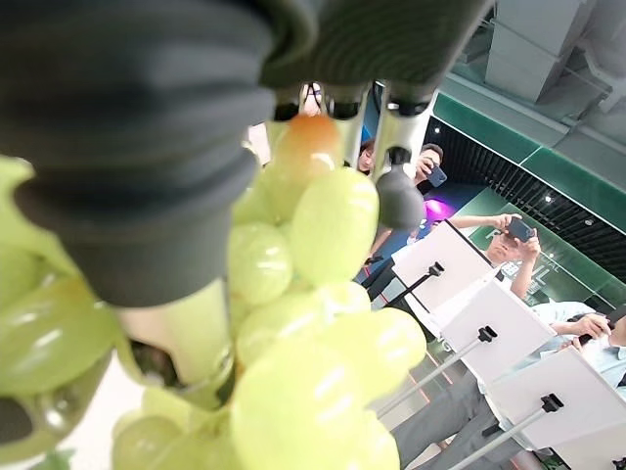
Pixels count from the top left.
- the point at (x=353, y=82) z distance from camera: 9.3 cm.
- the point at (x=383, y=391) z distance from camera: 8.4 cm.
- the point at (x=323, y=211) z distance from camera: 9.3 cm.
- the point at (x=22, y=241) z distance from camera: 6.8 cm.
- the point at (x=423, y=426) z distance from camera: 110.3 cm.
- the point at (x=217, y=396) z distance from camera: 8.0 cm.
